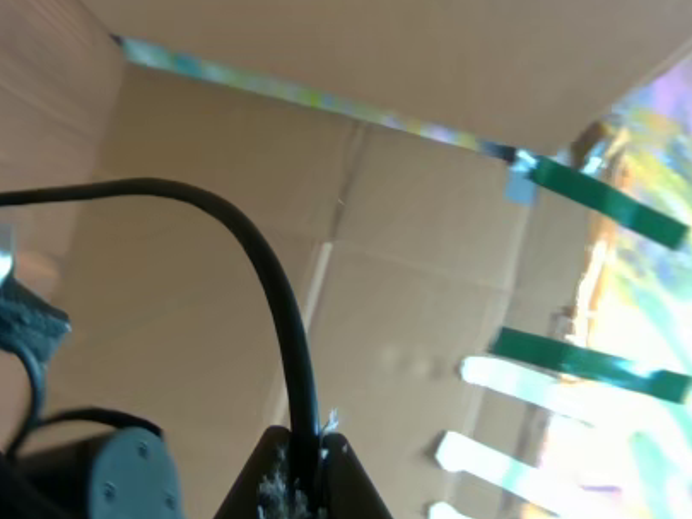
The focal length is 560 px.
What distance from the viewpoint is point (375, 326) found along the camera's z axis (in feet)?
3.019

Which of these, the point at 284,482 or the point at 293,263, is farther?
the point at 293,263

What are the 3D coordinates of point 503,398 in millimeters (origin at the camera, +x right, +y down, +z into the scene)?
(249, 222, 900)

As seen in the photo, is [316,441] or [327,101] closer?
[316,441]

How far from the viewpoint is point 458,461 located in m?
0.896

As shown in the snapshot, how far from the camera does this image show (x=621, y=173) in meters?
0.916

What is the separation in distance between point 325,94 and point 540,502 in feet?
2.404

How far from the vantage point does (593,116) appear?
0.714 metres

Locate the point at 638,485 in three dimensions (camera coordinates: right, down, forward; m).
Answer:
(0.450, 0.350, 0.879)

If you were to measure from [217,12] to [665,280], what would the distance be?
2.569ft

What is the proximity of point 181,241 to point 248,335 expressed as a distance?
0.657ft

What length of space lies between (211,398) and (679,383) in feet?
2.451

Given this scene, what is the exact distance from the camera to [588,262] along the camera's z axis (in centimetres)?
91.0

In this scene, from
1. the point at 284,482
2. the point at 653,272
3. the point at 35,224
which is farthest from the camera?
the point at 653,272

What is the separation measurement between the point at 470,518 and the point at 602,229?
1.659ft

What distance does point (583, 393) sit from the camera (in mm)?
894

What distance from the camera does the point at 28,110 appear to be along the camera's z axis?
74.8 cm

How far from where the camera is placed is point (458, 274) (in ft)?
3.019

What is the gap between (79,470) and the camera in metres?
0.208

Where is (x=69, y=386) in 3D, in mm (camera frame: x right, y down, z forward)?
(-486, 223, 942)

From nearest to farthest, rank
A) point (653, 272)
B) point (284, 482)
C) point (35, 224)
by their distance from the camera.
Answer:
1. point (284, 482)
2. point (35, 224)
3. point (653, 272)

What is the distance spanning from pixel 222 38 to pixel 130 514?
28.67 inches

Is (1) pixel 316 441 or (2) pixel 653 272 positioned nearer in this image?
(1) pixel 316 441
